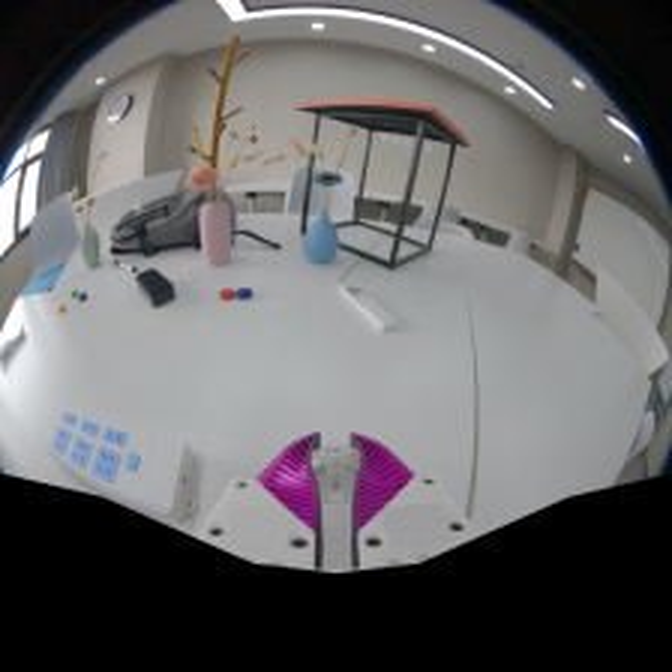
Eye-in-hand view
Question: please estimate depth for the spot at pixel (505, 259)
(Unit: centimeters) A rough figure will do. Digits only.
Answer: 112

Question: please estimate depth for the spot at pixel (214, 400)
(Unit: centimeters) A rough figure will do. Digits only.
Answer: 28

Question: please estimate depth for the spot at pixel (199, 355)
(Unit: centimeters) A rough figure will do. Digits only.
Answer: 34

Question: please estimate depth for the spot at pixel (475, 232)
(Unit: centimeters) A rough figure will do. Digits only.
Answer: 286

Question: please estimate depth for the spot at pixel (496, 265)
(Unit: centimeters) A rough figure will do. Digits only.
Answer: 97

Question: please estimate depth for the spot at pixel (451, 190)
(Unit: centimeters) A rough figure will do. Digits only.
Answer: 252

